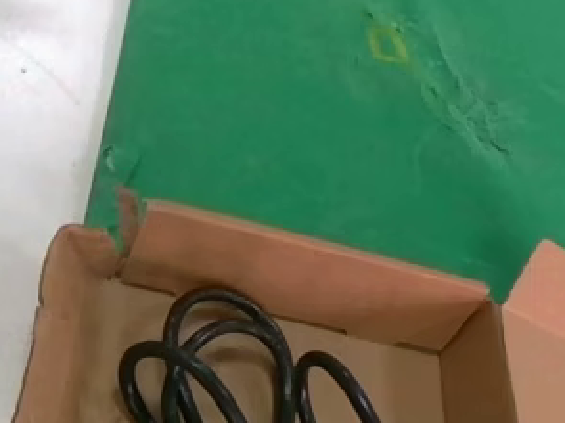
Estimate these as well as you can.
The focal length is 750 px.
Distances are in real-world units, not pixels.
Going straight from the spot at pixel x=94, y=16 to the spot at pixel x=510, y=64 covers 31.4 cm.
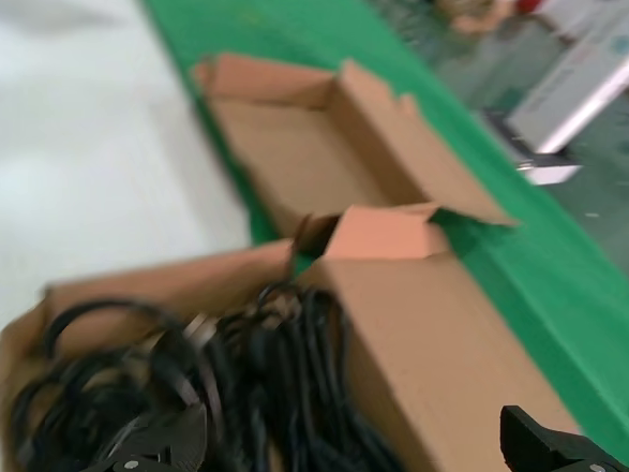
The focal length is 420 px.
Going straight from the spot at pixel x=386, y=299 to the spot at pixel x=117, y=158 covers 28.1 cm.
